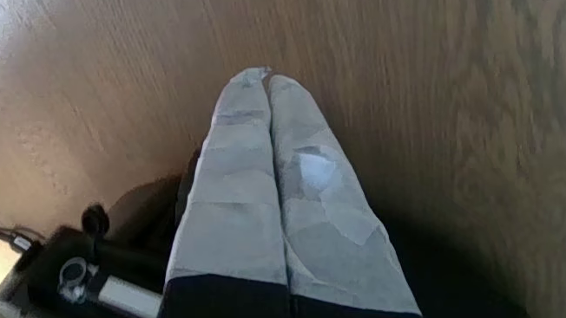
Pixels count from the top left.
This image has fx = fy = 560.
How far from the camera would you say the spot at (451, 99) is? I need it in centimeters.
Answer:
41.4 centimeters
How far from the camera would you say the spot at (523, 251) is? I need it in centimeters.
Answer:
52.0 centimeters
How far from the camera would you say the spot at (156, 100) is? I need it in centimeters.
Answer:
55.1 centimeters
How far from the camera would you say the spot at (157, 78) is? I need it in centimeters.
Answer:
52.1 centimeters
